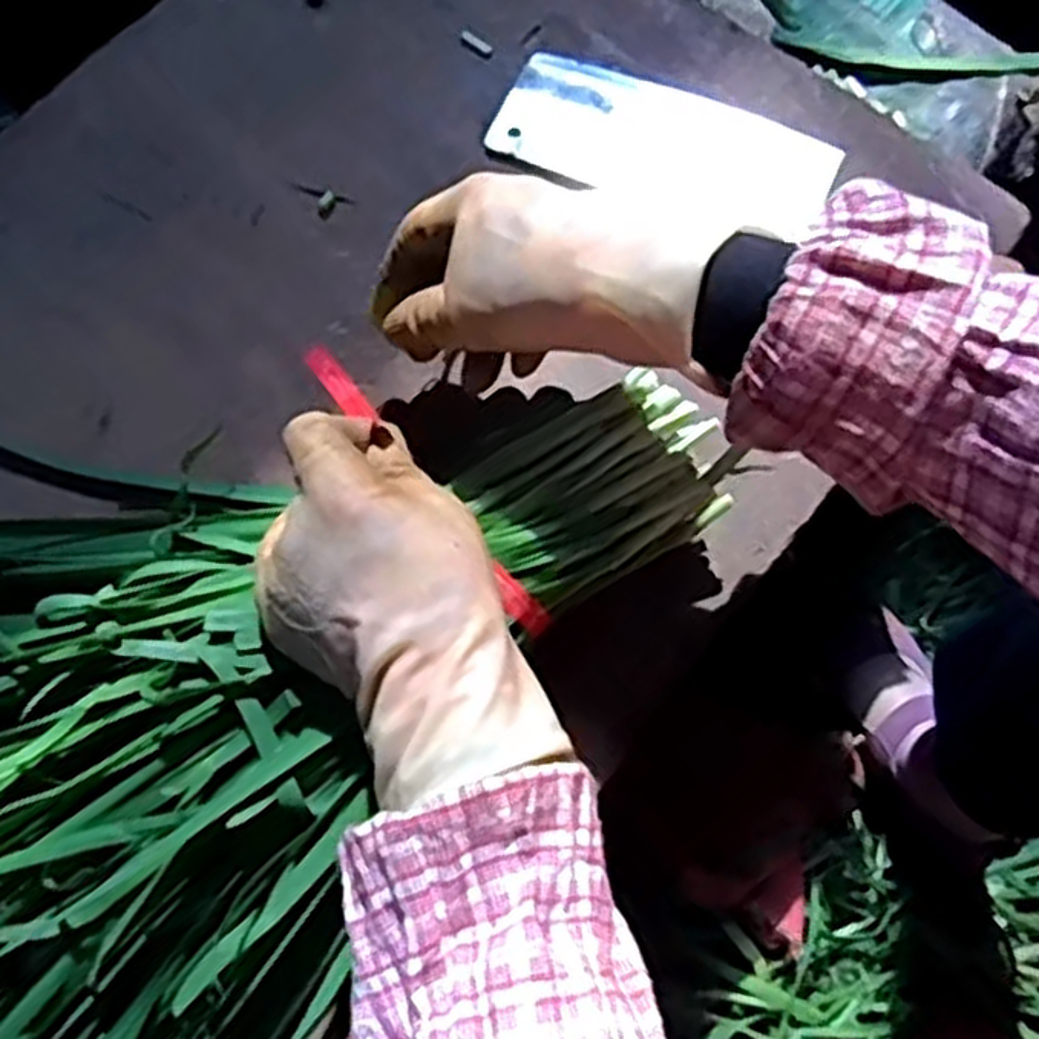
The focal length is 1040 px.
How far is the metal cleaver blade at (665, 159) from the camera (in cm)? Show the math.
Opposite edges: (504, 100), (829, 194)
Actual size ≈ 17.6 cm
Size in the image = √((829 - 504)² + (194 - 100)²) = 338 px
Depth = focal length · actual size / size in the image = 1040 · 17.6 / 338 = 54.2 cm
